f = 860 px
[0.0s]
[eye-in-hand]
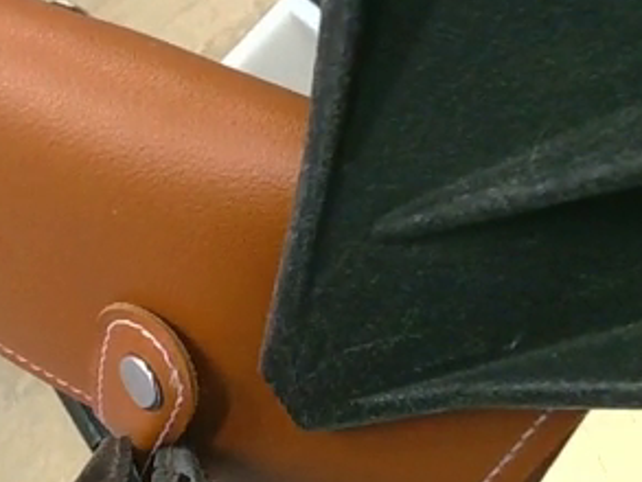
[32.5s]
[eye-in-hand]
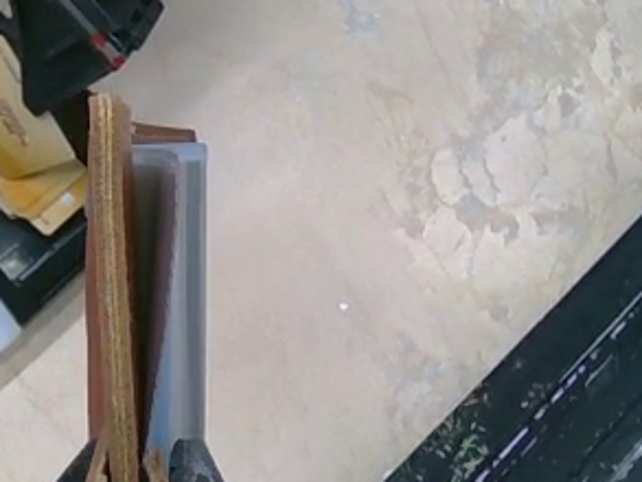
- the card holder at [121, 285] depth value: 98 millimeters.
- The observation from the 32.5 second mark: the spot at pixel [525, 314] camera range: 602 millimeters.
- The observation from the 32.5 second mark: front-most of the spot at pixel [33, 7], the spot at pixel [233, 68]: The spot at pixel [33, 7].
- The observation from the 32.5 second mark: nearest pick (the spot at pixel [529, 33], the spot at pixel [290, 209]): The spot at pixel [290, 209].
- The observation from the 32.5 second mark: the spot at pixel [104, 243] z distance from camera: 96 millimeters.
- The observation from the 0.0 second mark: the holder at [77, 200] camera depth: 116 millimeters.
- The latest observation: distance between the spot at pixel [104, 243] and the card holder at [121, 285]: 5 millimeters.
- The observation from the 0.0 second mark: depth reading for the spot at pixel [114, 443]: 132 millimeters.
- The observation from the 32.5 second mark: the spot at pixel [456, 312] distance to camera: 589 millimeters.
